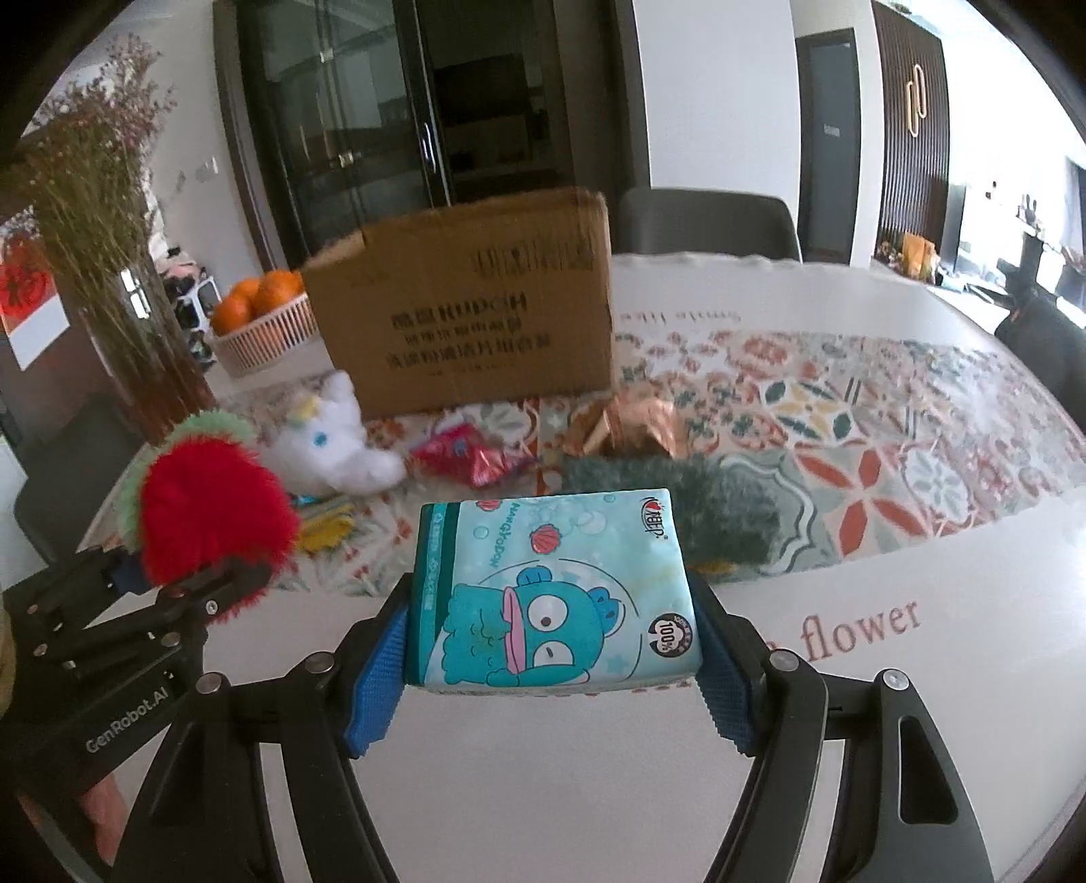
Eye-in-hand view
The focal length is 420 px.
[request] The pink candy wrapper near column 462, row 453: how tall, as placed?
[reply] I'd say 0.031 m.
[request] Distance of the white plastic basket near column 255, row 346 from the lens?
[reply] Maybe 0.482 m.
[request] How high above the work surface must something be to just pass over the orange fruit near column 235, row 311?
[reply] It reaches 0.116 m.
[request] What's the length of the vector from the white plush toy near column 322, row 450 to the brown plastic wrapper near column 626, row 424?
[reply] approx 0.206 m
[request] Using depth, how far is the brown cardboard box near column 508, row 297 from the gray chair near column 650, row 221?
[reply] Roughly 0.526 m in a straight line.
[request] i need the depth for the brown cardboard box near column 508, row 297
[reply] I'd estimate 0.280 m.
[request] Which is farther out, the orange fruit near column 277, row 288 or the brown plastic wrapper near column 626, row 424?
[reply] The orange fruit.
